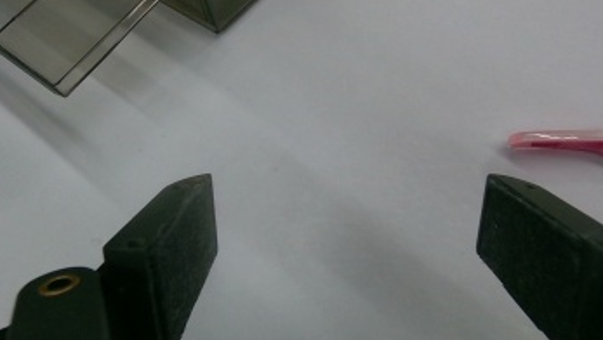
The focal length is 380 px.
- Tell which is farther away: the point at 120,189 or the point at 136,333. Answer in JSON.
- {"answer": "point at 120,189"}
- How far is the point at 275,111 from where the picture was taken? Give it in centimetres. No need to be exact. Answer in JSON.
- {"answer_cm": 17}
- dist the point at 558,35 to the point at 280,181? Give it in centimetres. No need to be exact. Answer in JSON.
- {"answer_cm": 15}
